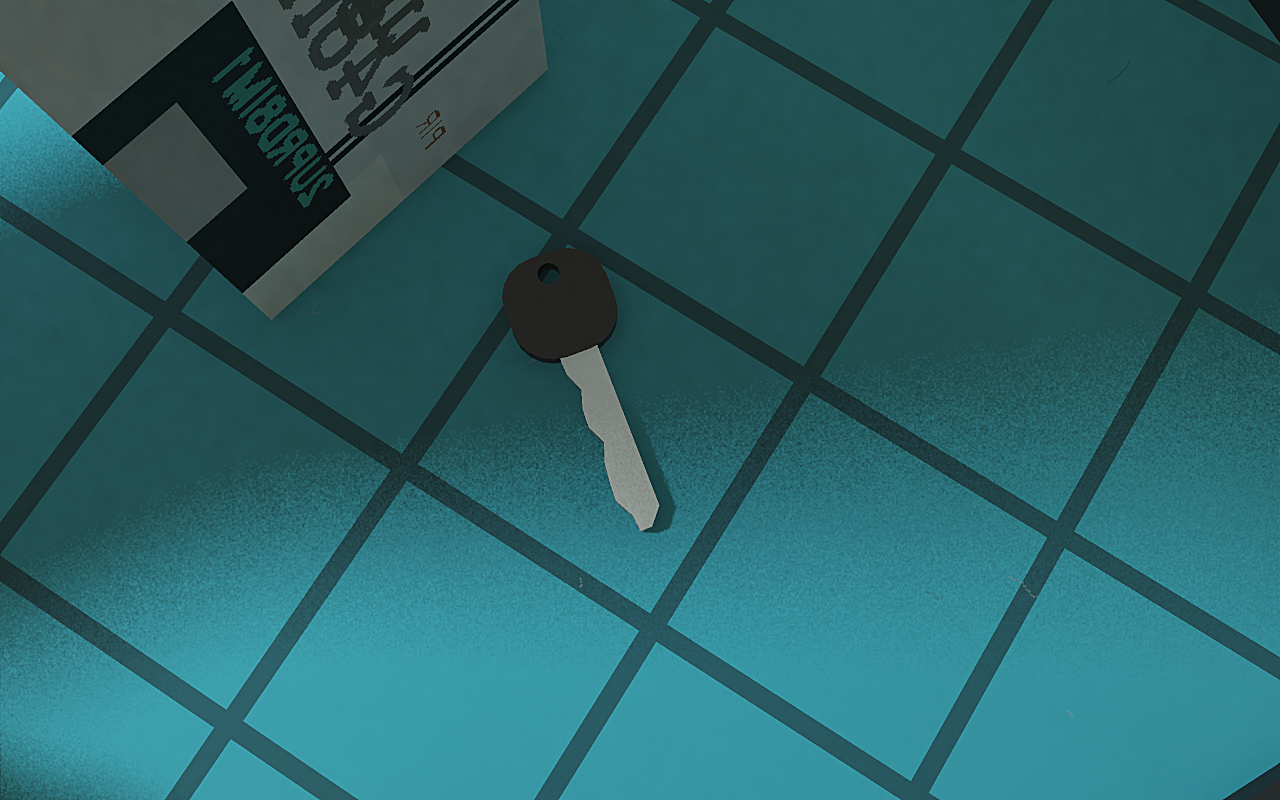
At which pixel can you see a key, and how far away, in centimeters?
(575, 342), 21.0 centimeters

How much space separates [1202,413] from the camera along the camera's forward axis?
213 millimetres

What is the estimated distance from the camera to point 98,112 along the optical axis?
0.137 m

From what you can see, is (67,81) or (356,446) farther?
(356,446)

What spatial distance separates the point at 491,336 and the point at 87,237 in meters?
0.077

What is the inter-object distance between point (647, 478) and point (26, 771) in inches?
4.53

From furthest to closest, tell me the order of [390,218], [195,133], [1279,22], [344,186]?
1. [390,218]
2. [344,186]
3. [195,133]
4. [1279,22]

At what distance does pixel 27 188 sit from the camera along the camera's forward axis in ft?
0.717

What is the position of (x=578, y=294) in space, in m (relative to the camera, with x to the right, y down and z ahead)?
(-0.011, -0.019, 0.212)

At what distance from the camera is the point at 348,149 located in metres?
0.188

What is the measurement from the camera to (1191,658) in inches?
8.03

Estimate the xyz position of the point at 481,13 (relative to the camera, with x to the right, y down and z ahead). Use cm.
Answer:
(-2.5, -6.2, 18.8)

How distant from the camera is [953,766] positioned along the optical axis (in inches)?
7.87

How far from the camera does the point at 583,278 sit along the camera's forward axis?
213 millimetres

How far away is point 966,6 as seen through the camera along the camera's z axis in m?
0.229

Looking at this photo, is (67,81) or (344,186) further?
(344,186)

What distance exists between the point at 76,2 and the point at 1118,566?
7.08 inches

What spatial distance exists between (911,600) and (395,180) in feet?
0.384
